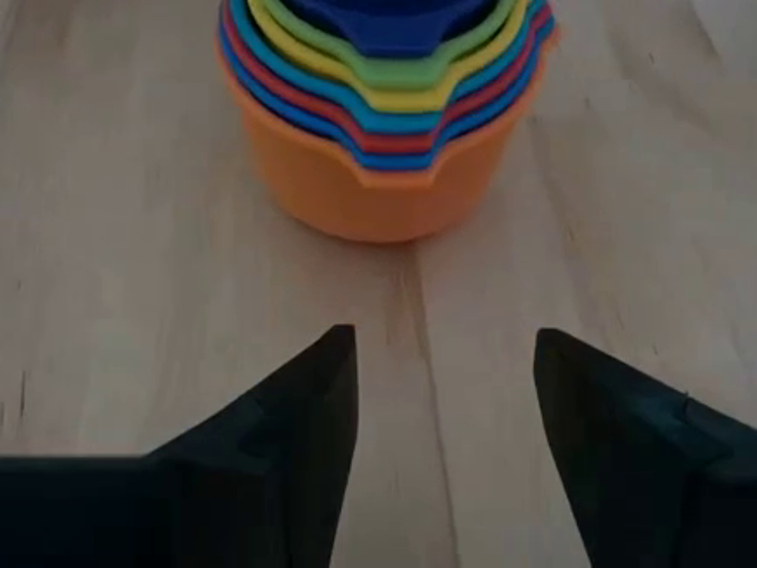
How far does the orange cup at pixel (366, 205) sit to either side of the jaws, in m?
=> 0.021 metres left
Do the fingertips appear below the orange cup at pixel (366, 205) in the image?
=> yes
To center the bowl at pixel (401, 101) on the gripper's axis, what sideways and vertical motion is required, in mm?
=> 12 millimetres left / 47 millimetres up
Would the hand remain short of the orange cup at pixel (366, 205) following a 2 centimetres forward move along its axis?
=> yes
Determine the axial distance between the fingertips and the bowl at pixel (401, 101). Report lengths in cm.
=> 2.6 centimetres
